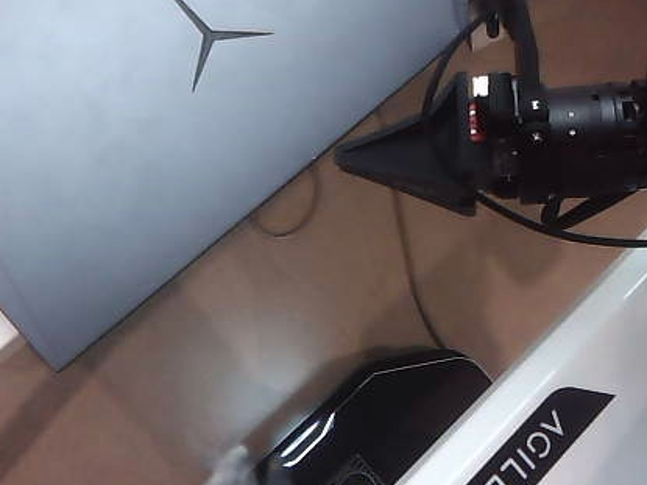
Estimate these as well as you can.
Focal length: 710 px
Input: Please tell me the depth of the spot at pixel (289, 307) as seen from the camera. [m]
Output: 1.179 m from the camera.
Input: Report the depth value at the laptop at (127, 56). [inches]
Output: Maybe 15.7 in.
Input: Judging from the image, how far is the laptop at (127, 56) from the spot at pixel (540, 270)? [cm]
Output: I'd say 102.4 cm.
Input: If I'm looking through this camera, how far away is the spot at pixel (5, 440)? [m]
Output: Estimated at 1.060 m.
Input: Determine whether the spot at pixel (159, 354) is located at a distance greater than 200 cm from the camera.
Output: no
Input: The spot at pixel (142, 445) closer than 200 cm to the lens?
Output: yes
